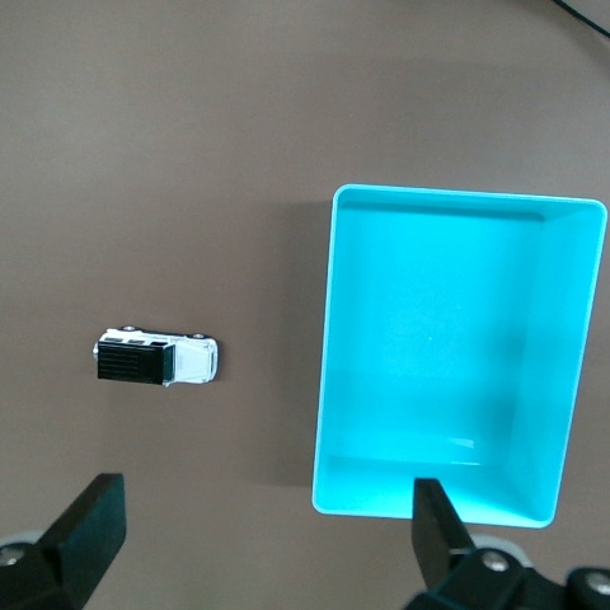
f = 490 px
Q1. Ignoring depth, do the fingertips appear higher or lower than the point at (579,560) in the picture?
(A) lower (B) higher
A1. (B) higher

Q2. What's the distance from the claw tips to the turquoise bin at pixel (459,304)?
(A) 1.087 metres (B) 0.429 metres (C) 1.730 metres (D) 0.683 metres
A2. (B) 0.429 metres

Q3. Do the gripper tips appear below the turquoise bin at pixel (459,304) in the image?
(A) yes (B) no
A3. (A) yes

